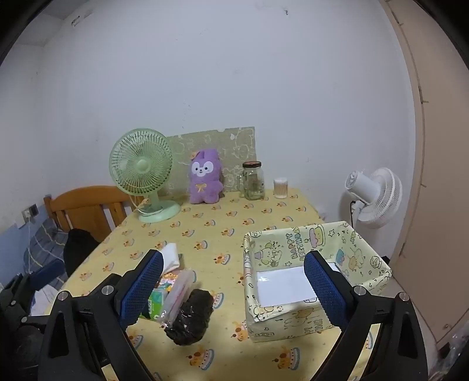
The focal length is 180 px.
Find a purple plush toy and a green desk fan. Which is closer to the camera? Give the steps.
Purple plush toy: at (205, 185), depth: about 68.3 cm
Green desk fan: at (140, 159), depth: about 47.7 cm
Compare the depths: 47.7 < 68.3
Closer to the camera: green desk fan
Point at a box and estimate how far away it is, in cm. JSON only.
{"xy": [284, 289], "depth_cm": 27.8}
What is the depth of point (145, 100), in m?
0.649
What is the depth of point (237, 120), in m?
0.698
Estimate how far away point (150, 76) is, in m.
0.608
